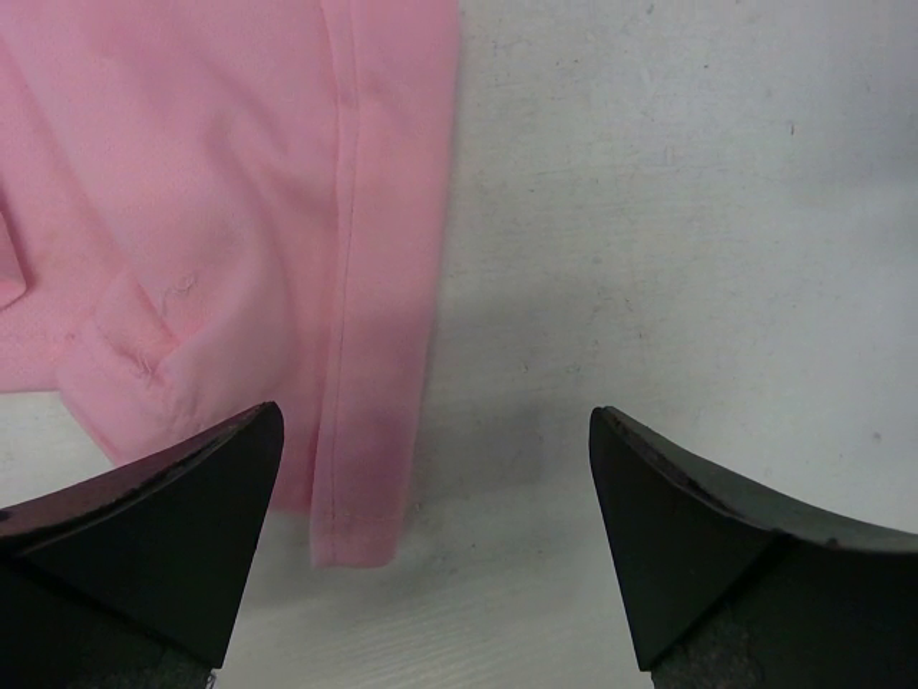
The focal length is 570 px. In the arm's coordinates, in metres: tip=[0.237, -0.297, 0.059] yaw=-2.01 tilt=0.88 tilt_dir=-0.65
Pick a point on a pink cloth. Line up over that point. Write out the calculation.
Pink cloth: pixel (224, 168)
Where the gripper would land: (412, 398)
Offset right in the image ≈ -0.060 m
Offset up in the image ≈ 0.073 m
Image right, in the arm's axes = (cos(yaw), sin(yaw)) = (cos(-2.01), sin(-2.01)) = (-0.425, -0.905)
Image up, in the arm's axes = (-sin(yaw), cos(yaw)) = (0.905, -0.425)
Move = offset right × image right + offset up × image up = -0.060 × (-0.425, -0.905) + 0.073 × (0.905, -0.425) = (0.092, 0.023) m
Goal = tip + move = (0.237, -0.297) + (0.092, 0.023) = (0.329, -0.274) m
Distance to move = √(0.092² + 0.023²) = 0.095 m
Lined up before moving (within 0.02 m)? 0.095 ≥ 0.02, so no
